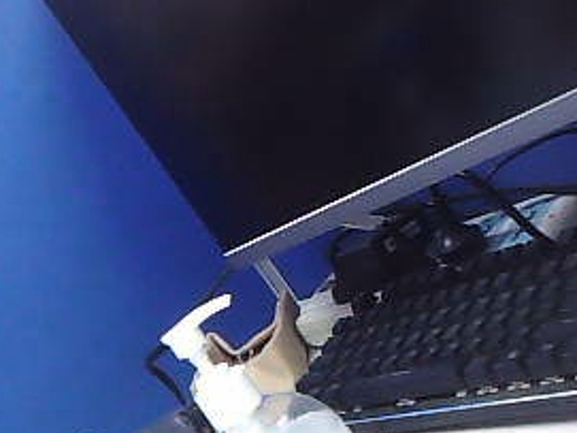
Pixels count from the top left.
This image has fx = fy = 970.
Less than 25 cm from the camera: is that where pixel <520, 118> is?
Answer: no
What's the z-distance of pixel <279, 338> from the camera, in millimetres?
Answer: 822 mm
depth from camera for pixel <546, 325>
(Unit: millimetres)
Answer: 539 mm
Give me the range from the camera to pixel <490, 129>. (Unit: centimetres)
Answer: 54.5 cm
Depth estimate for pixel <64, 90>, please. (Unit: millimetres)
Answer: 926 mm
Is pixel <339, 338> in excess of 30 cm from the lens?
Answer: yes
